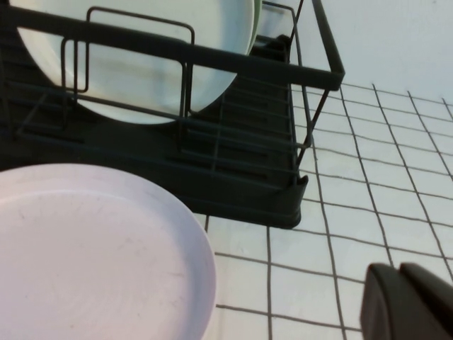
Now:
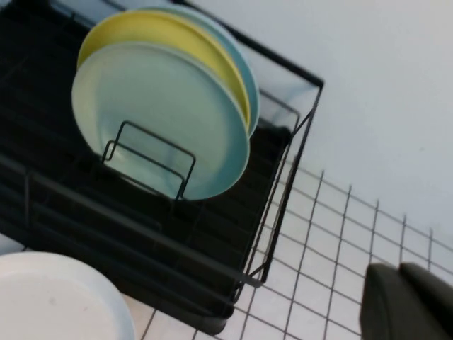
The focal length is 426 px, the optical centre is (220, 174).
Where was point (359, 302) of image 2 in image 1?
[442, 173]
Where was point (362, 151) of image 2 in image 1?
[372, 30]
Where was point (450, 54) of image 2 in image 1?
out of view
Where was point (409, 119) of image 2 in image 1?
out of view
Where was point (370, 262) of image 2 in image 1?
[432, 138]
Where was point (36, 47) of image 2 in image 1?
out of view
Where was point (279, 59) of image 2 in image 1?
out of view
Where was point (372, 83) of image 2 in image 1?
out of view
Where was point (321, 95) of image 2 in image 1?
out of view
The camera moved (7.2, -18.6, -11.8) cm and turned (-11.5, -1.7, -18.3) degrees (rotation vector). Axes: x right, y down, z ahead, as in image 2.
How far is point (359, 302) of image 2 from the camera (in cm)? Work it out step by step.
Match in image 1: (442, 173)
Lens distortion: small
Corrected for the turn = (442, 173) rotated by (11.5, 1.7, 18.3) degrees = (462, 161)
Parallax in y = 161 - 302 = -141 px
Pixels from centre = 161 - 174 = -13 px
Depth = (focal length * move down - pixels from centre * move ahead) / parallax = (426 * (-18.6) - (-13) * (-11.8)) / (-141) = (-7923.6 - 153.4) / (-141) = -8077 / (-141) = 57.3 cm
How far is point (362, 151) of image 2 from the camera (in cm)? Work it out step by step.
Match in image 1: (372, 30)
Lens distortion: small
Corrected for the turn = (372, 30) rotated by (11.5, 1.7, 18.3) degrees = (455, -10)
Parallax in y = -10 - 151 = -161 px
Pixels from centre = -10 - 174 = -184 px
Depth = (focal length * move down - pixels from centre * move ahead) / parallax = (426 * (-18.6) - (-184) * (-11.8)) / (-161) = (-7923.6 - 2171.2) / (-161) = -10094.8 / (-161) = 62.7 cm
